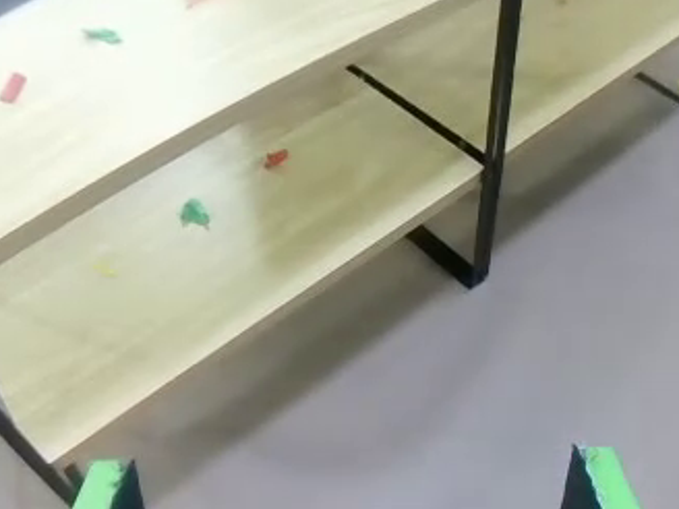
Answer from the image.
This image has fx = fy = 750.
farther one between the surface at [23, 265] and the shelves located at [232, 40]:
the surface at [23, 265]
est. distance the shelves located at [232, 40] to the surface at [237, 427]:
35.1 cm
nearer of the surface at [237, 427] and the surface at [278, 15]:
the surface at [278, 15]
